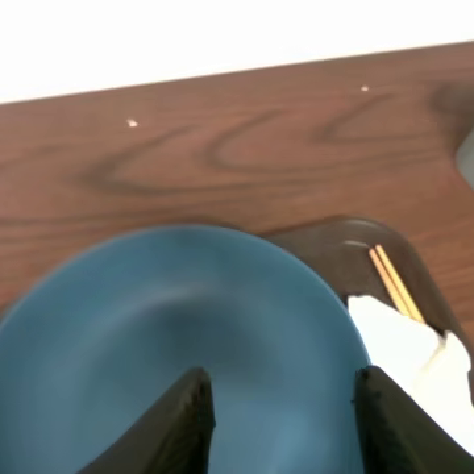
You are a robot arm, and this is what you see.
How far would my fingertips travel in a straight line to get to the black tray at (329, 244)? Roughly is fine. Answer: The gap is 23 centimeters.
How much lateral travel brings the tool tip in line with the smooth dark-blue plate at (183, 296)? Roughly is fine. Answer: 6 centimeters left, more or less.
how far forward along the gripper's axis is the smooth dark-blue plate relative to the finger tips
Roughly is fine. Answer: Close to 15 centimeters.
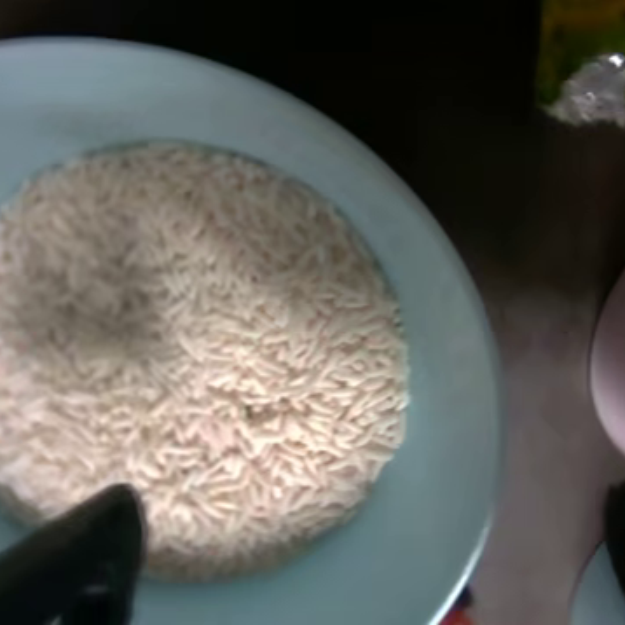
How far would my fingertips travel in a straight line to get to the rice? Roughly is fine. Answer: The gap is 5 centimeters.
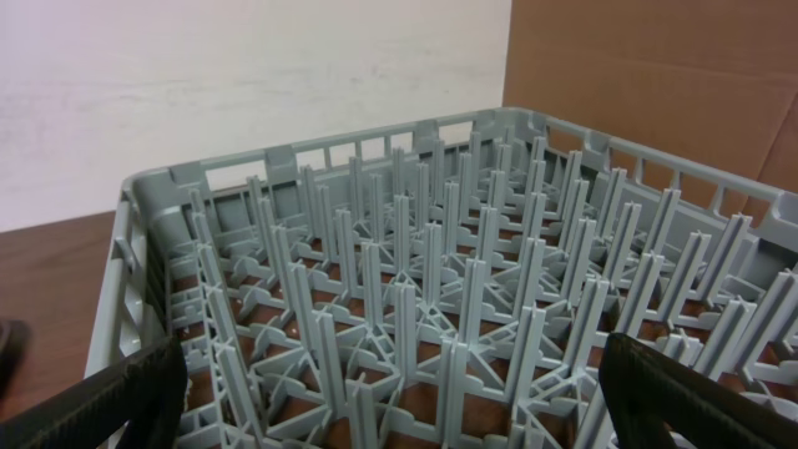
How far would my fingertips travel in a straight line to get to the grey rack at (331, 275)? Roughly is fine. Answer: The gap is 31 centimeters.
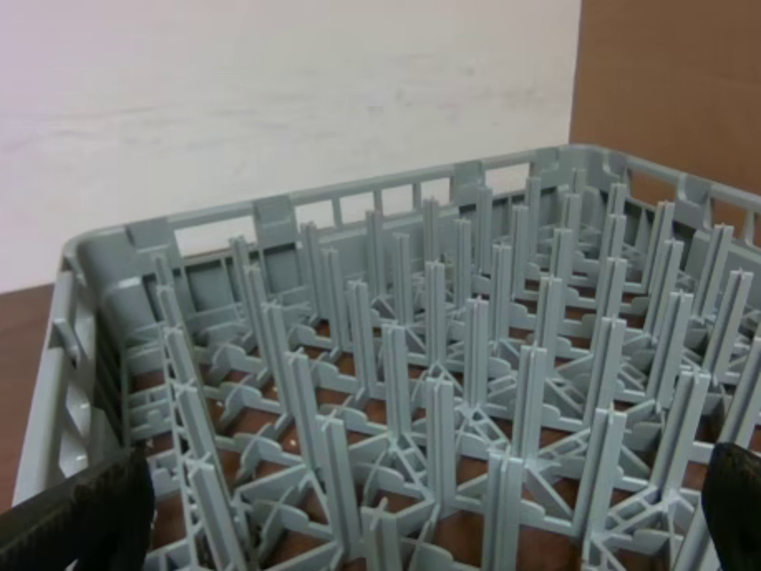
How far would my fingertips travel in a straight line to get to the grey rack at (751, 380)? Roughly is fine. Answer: The gap is 27 centimeters.
